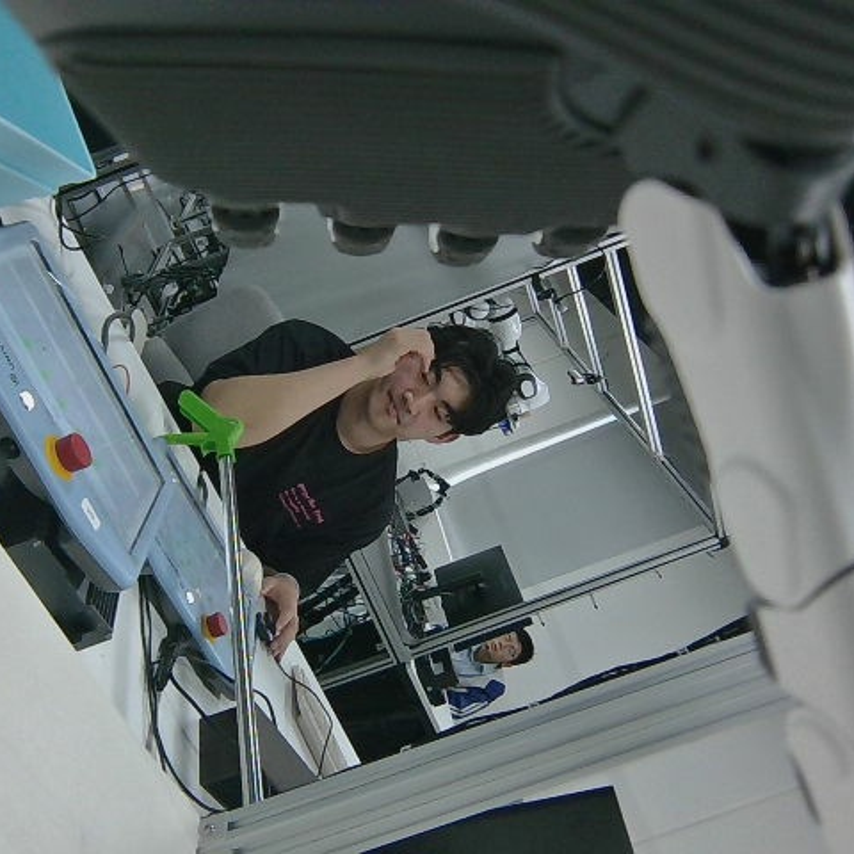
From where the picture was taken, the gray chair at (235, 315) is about 1699 millimetres away.
